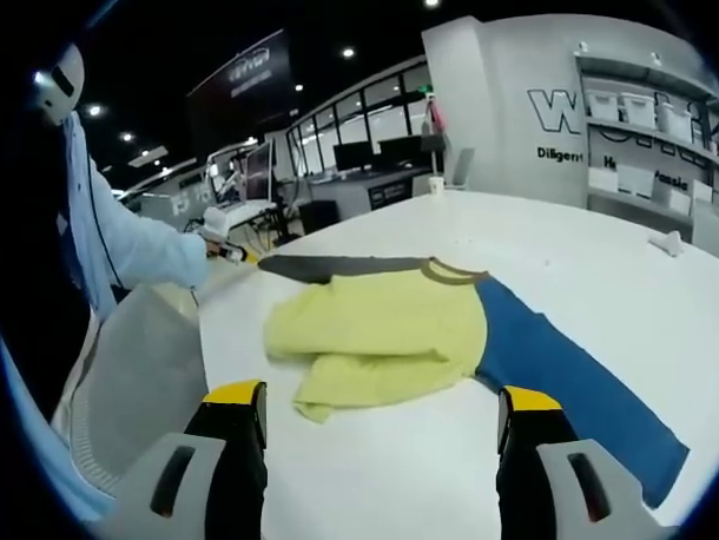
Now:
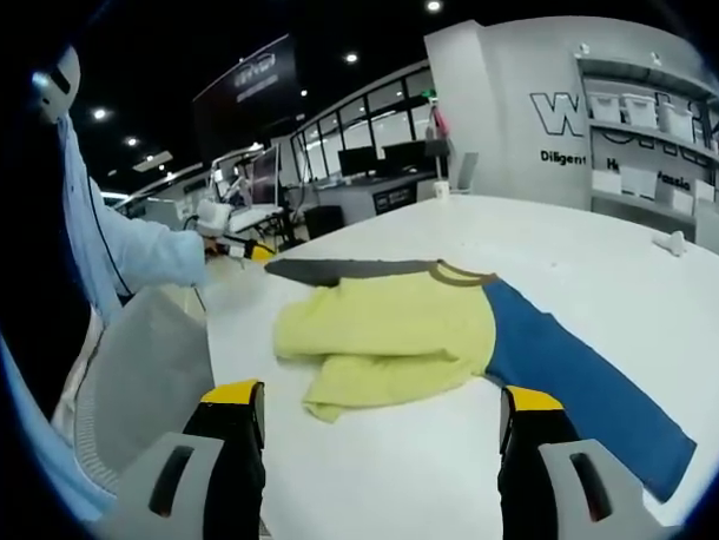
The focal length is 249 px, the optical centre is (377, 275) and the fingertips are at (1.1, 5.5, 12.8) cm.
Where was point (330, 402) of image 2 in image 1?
[320, 402]
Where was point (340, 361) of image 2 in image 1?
[330, 360]
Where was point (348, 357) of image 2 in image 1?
[338, 357]
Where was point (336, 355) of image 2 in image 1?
[327, 354]
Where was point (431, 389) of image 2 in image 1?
[421, 390]
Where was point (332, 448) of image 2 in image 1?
[326, 448]
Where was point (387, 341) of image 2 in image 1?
[379, 340]
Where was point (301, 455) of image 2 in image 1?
[292, 455]
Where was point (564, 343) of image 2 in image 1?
[555, 344]
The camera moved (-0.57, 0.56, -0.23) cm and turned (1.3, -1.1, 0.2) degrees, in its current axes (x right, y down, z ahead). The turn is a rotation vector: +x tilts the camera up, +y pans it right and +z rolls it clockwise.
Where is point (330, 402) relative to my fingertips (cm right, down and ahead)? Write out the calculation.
Match in image 1: (320, 402)
Lens distortion: too large to triangulate
Estimated depth ≈ 24.0 cm
Right of the camera ≈ -5.0 cm
Down from the camera ≈ 13.7 cm
Offset = (right, down, depth) − fingertips = (-5.0, 13.7, 24.0) − (1.1, 5.5, 12.8) = (-6.1, 8.2, 11.2) cm
Between the fingers? no
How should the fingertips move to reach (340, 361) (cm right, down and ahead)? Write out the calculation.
Match in image 1: (330, 360)
Lens distortion: small
With the camera's turn undone = (330, 360) rotated by (-1.3, 1.1, -0.2) degrees = (335, 366)
Disparity in x = 335 − 340 = -5 px, too small to triangulate
Estimated depth ≈ 28.7 cm
Right of the camera ≈ -4.5 cm
Down from the camera ≈ 10.5 cm
Offset = (right, down, depth) − fingertips = (-4.5, 10.5, 28.7) − (1.1, 5.5, 12.8) = (-5.6, 5.0, 15.9) cm
Between the fingers? no
